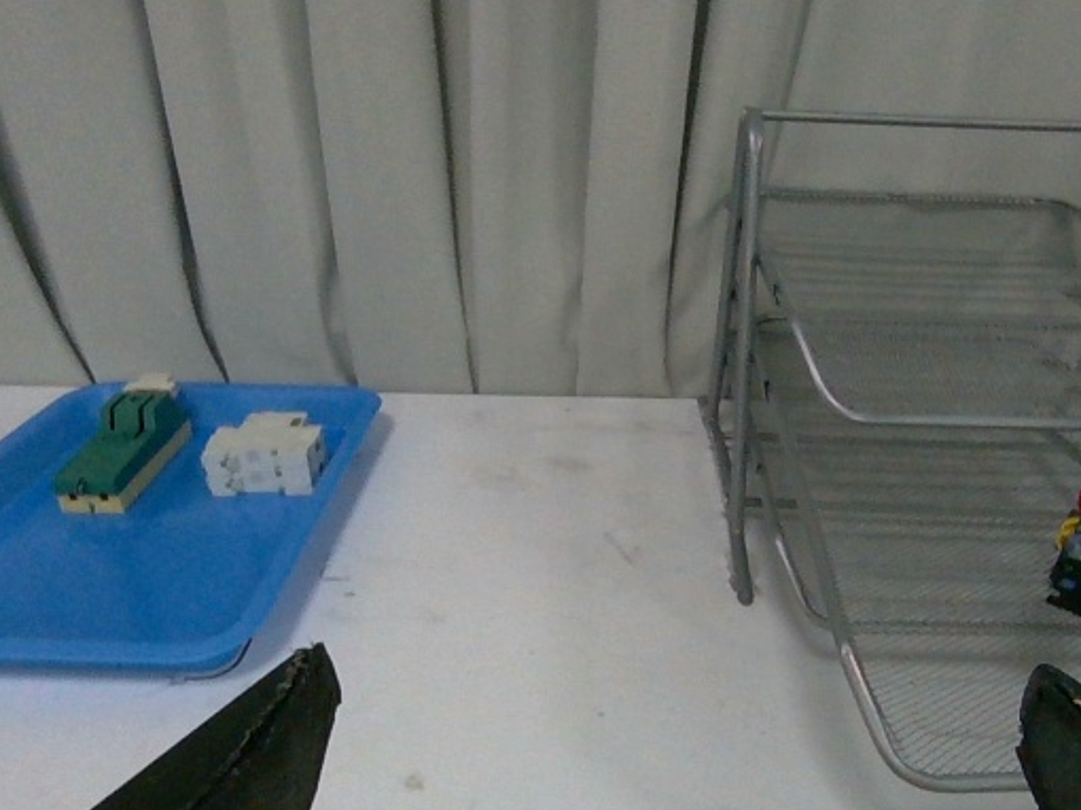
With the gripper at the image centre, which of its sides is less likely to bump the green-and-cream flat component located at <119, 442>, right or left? right
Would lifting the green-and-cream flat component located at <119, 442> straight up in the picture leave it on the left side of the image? yes
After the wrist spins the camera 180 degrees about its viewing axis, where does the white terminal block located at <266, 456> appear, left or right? right
